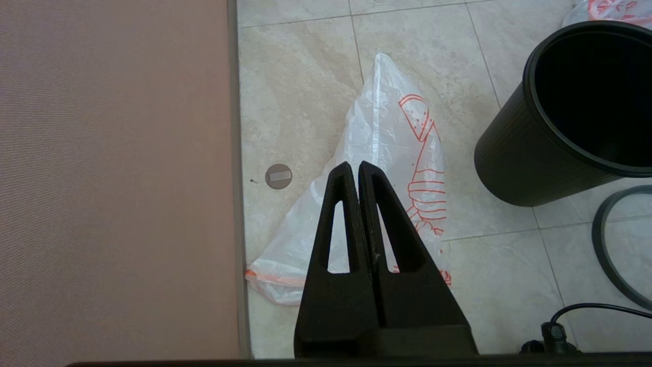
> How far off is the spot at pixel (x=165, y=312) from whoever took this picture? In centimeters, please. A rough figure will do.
36
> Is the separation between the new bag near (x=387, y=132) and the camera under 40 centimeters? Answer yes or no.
no
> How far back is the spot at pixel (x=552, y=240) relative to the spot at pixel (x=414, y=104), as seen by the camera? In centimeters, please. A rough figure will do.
9
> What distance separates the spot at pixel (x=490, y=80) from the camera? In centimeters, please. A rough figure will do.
82
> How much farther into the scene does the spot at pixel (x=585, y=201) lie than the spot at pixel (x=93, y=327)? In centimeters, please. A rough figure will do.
42
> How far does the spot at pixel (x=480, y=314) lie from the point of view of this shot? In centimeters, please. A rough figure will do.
63
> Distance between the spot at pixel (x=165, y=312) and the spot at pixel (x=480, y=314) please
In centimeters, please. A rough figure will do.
55
